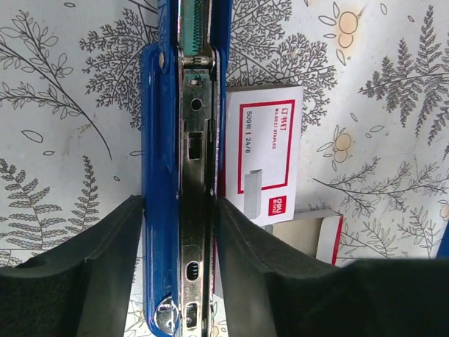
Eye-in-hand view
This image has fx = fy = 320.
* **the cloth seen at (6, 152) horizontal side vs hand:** Left
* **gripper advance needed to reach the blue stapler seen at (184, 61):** 3 cm
